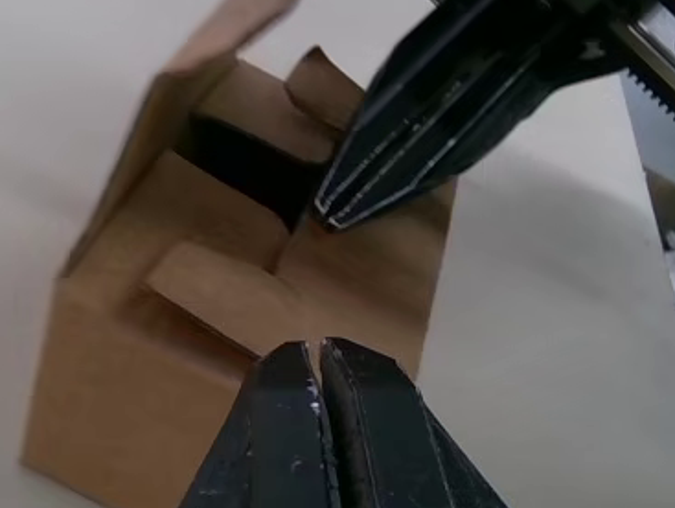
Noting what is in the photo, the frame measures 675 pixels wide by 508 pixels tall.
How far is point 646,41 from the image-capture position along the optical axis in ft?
0.531

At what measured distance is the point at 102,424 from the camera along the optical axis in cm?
14.1

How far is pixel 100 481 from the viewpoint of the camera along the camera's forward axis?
156mm

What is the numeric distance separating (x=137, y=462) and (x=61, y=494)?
0.027m

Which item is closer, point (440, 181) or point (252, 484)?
point (252, 484)

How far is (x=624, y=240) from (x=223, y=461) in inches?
14.28

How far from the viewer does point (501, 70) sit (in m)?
0.157

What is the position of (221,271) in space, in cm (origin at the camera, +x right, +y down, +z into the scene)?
(-2.1, 0.3, 13.2)

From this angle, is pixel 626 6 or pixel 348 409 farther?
pixel 626 6

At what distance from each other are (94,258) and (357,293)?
51 millimetres

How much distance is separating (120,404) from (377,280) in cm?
5.7

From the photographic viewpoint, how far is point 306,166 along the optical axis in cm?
15.6

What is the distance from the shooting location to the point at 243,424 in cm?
7.3

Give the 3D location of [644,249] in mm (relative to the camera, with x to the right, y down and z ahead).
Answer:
(158, -2, 398)

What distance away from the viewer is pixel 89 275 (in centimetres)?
12.7

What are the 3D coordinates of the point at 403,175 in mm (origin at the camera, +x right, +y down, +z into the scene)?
(13, -15, 148)

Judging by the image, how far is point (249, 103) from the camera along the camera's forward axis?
15.7cm

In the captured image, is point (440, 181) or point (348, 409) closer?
point (348, 409)

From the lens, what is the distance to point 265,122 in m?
0.154

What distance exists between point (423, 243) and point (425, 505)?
10.4cm

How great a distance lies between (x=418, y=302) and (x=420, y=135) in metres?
0.033
